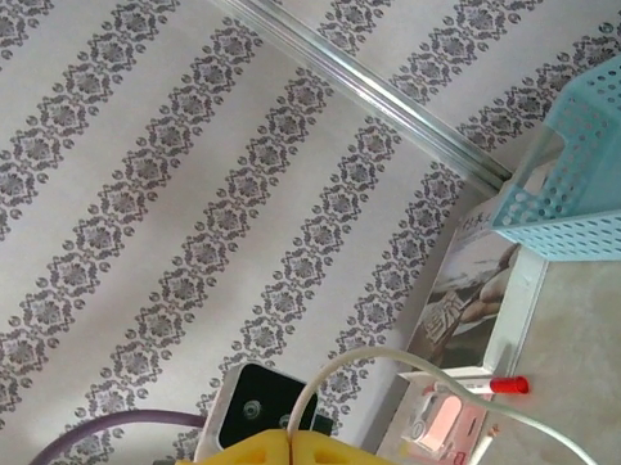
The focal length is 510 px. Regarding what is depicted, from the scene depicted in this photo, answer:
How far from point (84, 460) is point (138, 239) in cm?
30.2

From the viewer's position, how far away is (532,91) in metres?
0.697

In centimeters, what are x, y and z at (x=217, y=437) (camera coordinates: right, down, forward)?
(-4.0, 8.8, 21.1)

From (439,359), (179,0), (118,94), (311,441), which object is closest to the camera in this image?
(311,441)

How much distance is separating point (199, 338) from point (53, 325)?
194 mm

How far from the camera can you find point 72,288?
26.01 inches

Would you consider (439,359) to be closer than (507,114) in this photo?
Yes

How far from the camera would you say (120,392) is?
25.73 inches

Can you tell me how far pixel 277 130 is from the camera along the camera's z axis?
2.591 feet

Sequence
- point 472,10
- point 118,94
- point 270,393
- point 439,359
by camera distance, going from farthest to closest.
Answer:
1. point 118,94
2. point 472,10
3. point 439,359
4. point 270,393

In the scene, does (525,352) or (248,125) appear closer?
(525,352)

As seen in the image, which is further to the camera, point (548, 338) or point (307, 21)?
point (307, 21)

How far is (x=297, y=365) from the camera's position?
0.731 meters

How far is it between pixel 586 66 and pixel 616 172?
5.62 inches

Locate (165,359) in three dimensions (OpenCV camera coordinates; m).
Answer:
(-0.200, 0.175, 0.679)

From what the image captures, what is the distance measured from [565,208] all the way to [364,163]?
32.0cm

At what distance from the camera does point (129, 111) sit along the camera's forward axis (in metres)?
0.727

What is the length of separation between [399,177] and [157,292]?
1.380ft

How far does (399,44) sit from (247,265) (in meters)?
0.383

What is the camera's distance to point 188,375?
0.684 meters

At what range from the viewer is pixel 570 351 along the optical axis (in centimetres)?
47.4

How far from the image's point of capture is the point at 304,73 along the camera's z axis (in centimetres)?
82.0

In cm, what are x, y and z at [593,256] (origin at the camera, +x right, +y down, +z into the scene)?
(27.6, 2.4, 50.5)
